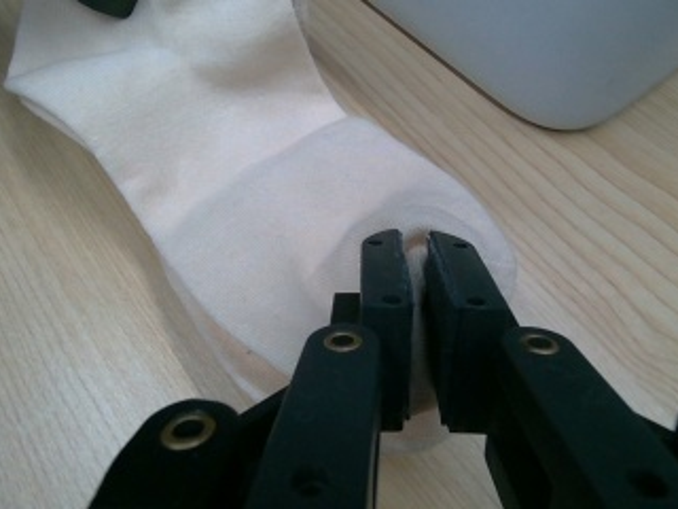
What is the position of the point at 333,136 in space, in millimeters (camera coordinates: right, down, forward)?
(-1, -35, 139)

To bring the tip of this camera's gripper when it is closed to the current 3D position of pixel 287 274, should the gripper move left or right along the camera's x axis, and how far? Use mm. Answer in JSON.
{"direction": "left", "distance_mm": 30}

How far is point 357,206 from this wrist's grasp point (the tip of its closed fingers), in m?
0.023

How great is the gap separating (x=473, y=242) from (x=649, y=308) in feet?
0.267

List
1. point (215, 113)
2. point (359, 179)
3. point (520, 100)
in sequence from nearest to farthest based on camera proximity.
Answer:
point (359, 179)
point (215, 113)
point (520, 100)

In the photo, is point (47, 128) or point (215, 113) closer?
point (215, 113)

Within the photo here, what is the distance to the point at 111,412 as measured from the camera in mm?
129

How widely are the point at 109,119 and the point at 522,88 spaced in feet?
0.448

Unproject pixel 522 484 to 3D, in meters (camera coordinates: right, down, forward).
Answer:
(0.026, 0.033, 0.063)

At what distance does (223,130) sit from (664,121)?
0.170 meters

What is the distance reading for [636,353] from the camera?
0.430 ft

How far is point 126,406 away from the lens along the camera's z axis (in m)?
0.130

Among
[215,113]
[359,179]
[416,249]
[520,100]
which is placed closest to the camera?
[416,249]

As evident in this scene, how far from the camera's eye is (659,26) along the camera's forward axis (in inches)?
5.18

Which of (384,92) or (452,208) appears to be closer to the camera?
(452,208)

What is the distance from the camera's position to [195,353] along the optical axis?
13.6cm

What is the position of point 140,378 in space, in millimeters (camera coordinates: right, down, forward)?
(-55, 35, 133)

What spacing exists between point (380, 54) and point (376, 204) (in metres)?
0.111

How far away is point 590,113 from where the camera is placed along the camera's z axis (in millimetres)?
162

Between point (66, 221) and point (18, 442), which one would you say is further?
point (66, 221)

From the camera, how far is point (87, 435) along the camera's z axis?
126mm

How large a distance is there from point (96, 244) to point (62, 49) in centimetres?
6.4

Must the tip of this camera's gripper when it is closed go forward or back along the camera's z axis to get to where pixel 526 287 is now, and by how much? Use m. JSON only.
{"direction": "forward", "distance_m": 0.031}

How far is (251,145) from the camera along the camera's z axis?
0.480ft

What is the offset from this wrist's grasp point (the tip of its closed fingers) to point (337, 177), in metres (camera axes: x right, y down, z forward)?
(-0.018, -0.027, 0.015)

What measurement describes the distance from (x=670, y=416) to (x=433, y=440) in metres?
0.069

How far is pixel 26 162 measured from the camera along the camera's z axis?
0.171 meters
